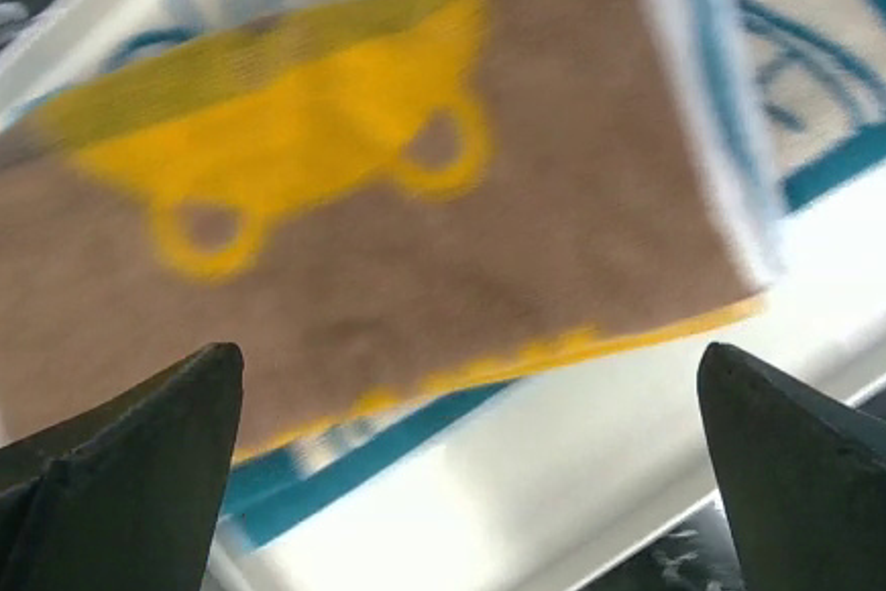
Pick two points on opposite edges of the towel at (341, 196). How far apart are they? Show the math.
Physical span ≈ 12.8 cm
Endpoints: (290, 13), (399, 403)
Span in pixels = √((399 − 290)² + (403 − 13)²) = 405 px
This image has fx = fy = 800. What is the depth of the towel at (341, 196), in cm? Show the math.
Distance = focal length × physical span ÷ span in pixels = 800 × 12.8 ÷ 405 = 25.3 cm
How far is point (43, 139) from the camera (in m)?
0.24
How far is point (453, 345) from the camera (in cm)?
25.3
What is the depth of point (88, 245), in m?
0.25
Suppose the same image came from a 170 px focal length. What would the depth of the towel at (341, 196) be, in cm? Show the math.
Distance = focal length × physical span ÷ span in pixels = 170 × 12.8 ÷ 405 = 5.4 cm
